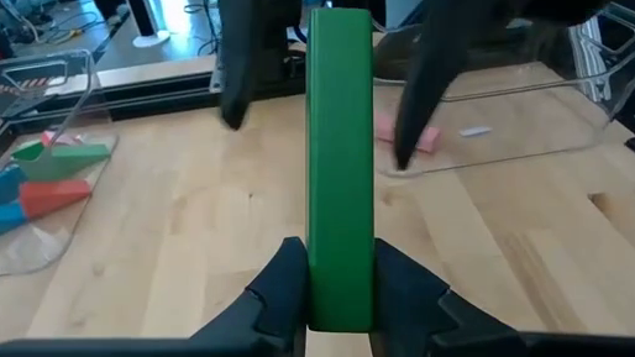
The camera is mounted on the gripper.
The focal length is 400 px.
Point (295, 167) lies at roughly 42.6cm from the camera.
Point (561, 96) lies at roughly 48.4cm from the camera.
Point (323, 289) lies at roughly 8.7cm from the camera.
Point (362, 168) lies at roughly 9.2cm from the camera.
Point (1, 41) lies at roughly 318.0cm from the camera.
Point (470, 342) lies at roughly 4.9cm from the camera.
